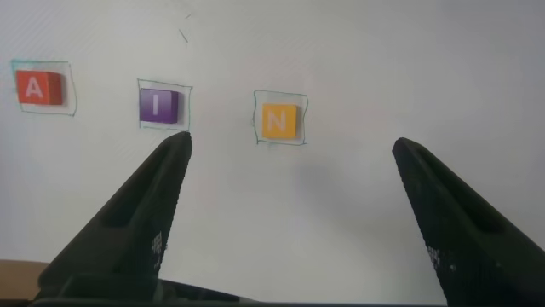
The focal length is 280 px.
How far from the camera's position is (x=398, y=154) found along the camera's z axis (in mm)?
120

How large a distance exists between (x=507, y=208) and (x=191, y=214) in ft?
1.019

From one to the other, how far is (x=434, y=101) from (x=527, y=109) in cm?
8.4

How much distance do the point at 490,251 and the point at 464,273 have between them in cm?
1.2

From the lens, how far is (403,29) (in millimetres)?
243

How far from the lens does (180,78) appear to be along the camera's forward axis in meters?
0.257

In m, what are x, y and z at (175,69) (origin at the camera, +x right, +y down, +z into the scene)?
(-0.087, -0.081, 0.255)

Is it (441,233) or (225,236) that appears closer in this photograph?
(441,233)

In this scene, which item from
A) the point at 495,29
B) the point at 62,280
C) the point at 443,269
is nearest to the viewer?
the point at 62,280

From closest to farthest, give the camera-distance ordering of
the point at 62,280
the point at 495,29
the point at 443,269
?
1. the point at 62,280
2. the point at 443,269
3. the point at 495,29

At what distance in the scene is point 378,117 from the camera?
25.6 cm

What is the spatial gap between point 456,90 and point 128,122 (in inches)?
12.14

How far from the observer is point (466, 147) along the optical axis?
25.8 centimetres

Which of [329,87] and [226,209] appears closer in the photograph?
[329,87]

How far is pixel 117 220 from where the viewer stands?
0.079 m

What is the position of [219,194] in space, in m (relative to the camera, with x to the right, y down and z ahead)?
(-0.050, 0.038, 0.274)

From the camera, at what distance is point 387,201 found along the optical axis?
0.269m

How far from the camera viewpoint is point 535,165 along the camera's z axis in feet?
0.845

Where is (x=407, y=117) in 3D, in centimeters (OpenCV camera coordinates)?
(12.7, -3.6, 25.5)

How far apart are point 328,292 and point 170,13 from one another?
0.312 m

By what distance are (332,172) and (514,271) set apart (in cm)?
20.0

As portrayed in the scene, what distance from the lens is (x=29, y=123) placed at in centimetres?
26.9
